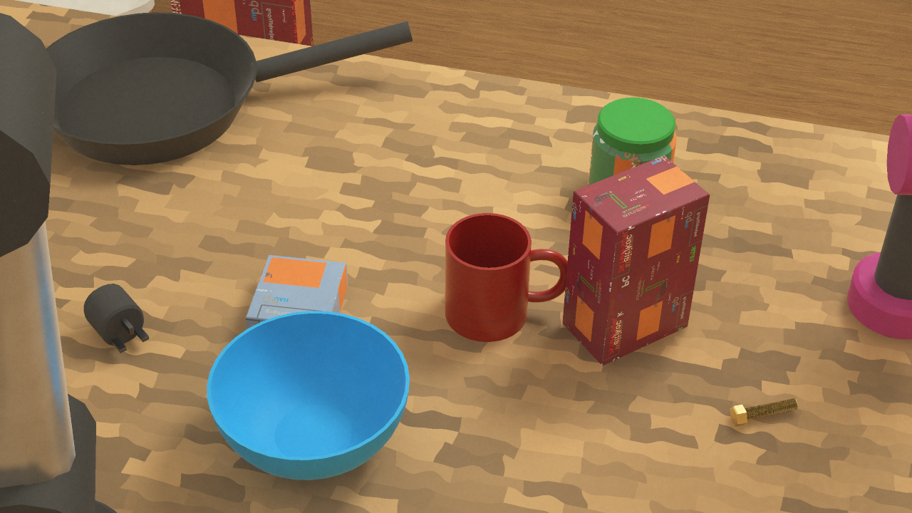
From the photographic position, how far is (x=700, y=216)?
1.159 meters

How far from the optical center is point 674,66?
2.939m

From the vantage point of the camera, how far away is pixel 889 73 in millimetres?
2928

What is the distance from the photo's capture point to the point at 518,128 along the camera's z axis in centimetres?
146.9

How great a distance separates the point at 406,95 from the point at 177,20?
10.67 inches

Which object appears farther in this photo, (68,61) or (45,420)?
(68,61)

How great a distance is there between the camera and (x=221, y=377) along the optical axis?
3.709ft

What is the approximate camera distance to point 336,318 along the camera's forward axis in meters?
1.166

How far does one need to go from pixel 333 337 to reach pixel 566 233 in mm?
284

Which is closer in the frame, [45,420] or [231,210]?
[45,420]

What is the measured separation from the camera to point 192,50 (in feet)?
5.077

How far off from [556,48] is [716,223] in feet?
5.514

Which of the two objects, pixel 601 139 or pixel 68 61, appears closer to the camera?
pixel 601 139

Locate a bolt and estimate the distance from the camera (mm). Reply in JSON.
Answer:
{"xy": [761, 410], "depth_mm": 1164}

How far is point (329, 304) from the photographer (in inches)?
48.34

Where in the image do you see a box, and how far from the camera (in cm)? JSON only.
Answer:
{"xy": [633, 258], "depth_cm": 114.4}

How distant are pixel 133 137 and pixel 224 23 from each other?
1.406 m

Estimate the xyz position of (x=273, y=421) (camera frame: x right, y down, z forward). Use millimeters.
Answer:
(-152, 137, 1158)

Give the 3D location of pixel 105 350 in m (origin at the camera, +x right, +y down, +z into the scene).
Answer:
(-0.308, 0.083, 1.224)
